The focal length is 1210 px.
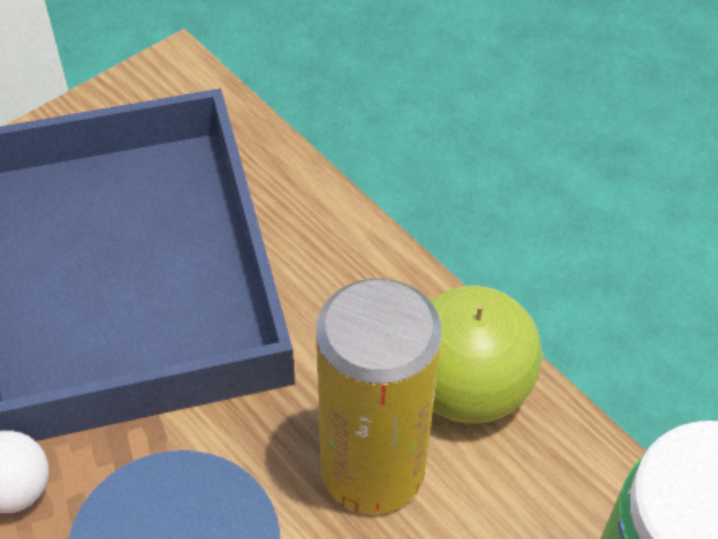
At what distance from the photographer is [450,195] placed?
1745mm

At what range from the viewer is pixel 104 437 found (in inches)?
24.46

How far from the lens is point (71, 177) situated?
0.721 metres

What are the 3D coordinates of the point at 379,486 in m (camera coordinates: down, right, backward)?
(0.103, 0.010, -0.568)

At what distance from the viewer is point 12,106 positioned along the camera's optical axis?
108.3 centimetres

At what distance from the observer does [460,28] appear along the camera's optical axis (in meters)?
1.951

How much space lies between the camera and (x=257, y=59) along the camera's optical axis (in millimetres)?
1904

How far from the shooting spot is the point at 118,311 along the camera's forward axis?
665 millimetres

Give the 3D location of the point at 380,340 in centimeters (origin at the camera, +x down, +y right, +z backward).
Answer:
(2.9, 0.9, -49.9)

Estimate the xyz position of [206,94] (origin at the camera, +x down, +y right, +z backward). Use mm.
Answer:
(-102, -90, -718)

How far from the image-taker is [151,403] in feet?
2.033

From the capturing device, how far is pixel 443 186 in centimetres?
175.4
